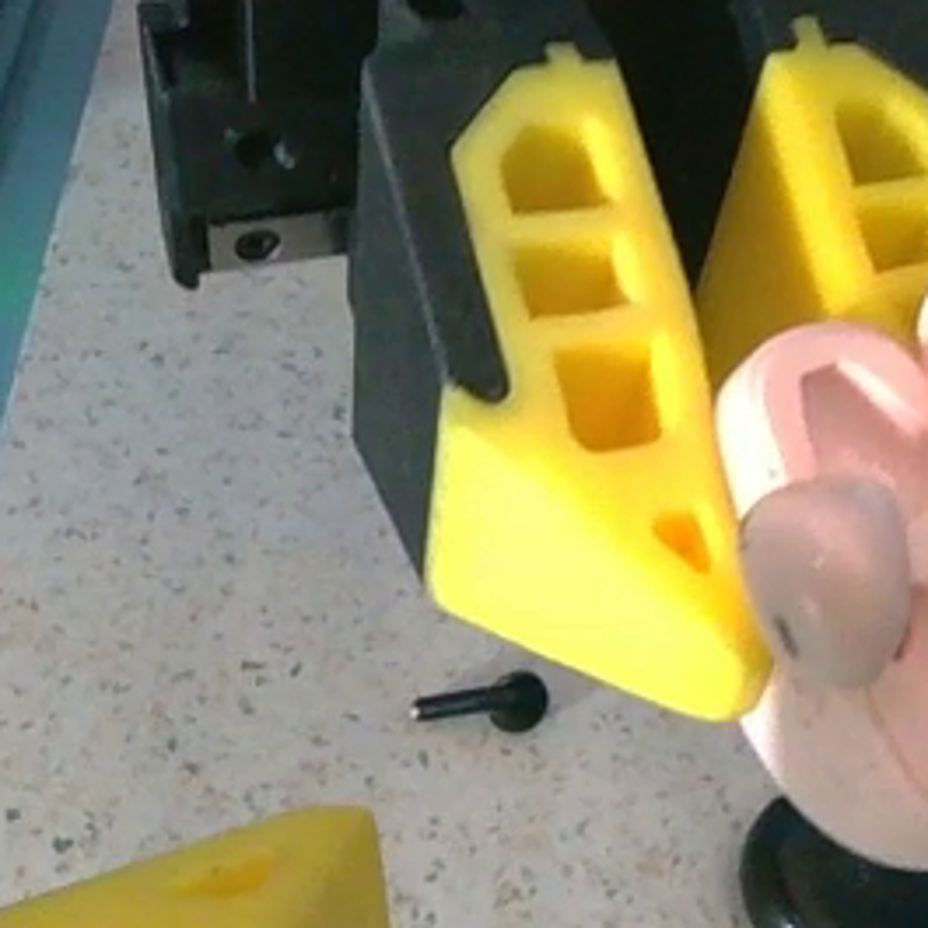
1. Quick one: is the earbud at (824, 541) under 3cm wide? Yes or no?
Yes
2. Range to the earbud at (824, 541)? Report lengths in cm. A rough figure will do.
That's 10cm.
